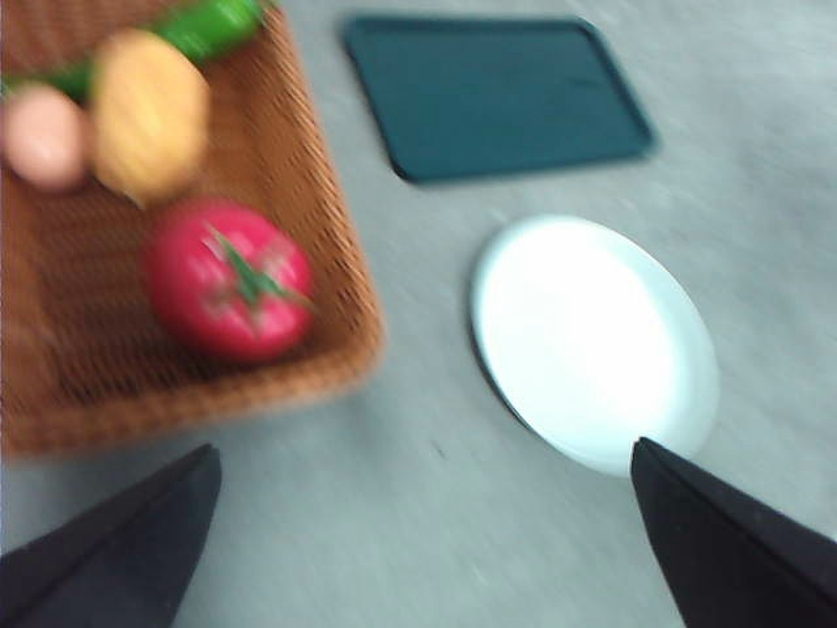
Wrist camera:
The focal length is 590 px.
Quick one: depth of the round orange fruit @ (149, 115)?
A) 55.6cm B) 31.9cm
B
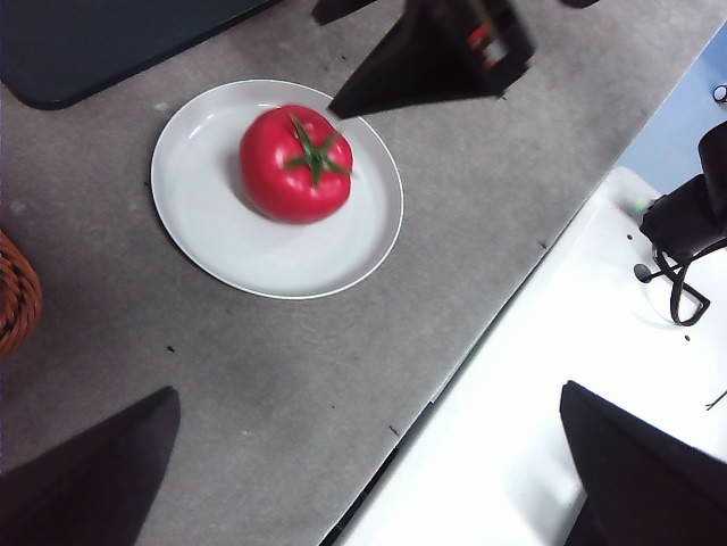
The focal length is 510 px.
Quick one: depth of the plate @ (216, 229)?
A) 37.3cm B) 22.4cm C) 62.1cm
A
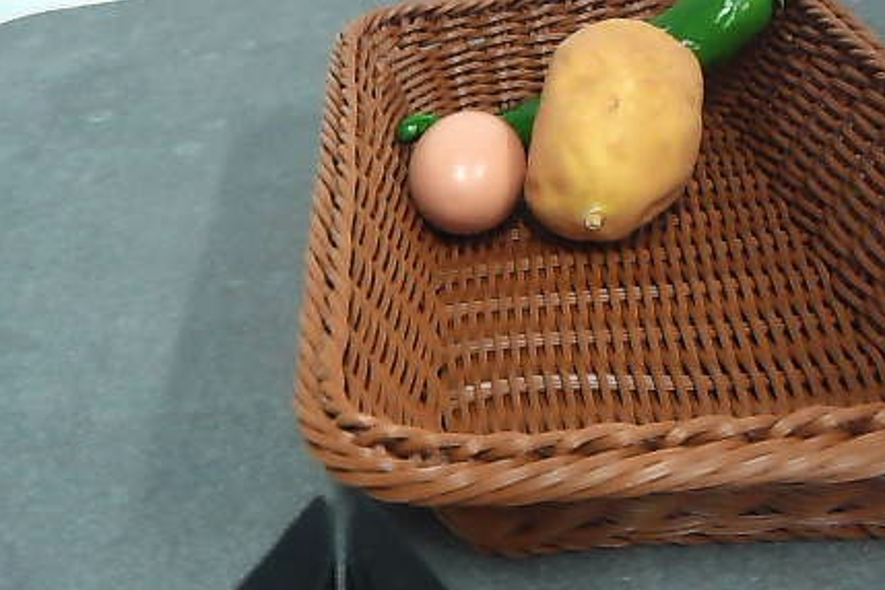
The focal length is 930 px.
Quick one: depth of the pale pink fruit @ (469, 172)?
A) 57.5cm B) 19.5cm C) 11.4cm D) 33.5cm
D
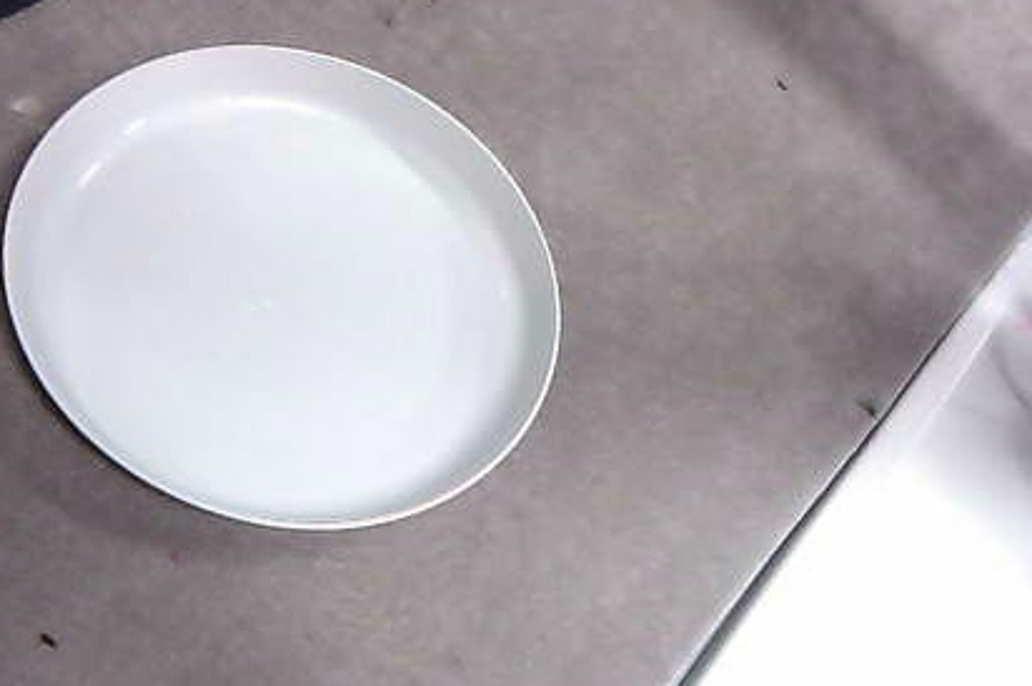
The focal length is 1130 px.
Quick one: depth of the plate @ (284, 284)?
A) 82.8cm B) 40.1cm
B
